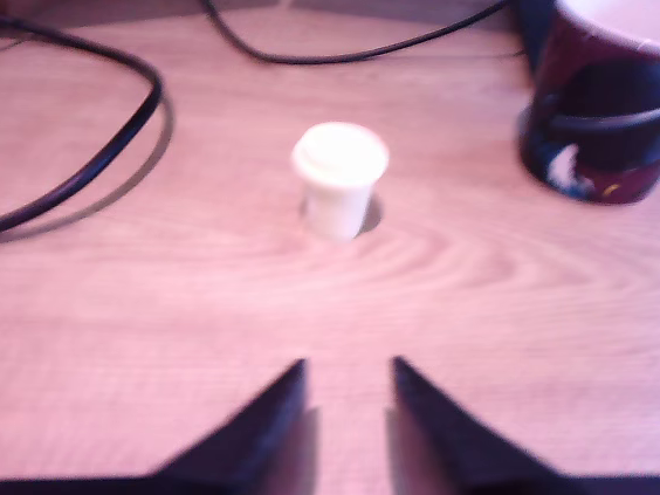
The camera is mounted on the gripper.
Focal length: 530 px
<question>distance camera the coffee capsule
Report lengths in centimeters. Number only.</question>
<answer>20.3</answer>
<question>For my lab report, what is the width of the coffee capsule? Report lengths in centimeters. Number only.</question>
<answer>3.2</answer>
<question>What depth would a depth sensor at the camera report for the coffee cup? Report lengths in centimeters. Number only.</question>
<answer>22.2</answer>
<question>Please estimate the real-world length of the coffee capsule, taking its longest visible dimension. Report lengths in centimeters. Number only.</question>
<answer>4.9</answer>
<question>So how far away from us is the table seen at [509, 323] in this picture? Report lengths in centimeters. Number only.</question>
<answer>20.5</answer>
